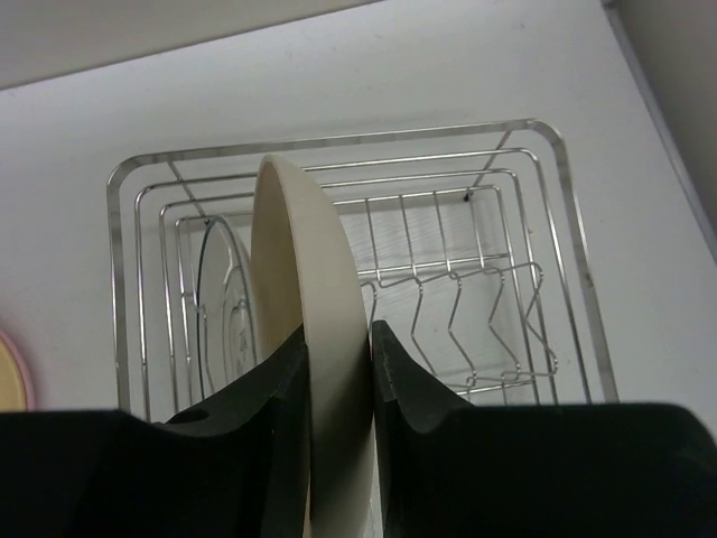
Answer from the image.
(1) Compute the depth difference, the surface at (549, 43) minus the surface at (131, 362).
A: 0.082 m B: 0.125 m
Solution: A
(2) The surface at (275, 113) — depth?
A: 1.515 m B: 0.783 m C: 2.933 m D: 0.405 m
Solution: D
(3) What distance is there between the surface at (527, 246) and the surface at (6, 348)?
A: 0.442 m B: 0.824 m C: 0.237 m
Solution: A
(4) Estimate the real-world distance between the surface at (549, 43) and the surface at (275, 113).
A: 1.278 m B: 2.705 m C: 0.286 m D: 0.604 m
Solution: C
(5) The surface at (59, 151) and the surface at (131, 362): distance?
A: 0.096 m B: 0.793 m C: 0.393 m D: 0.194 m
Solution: D
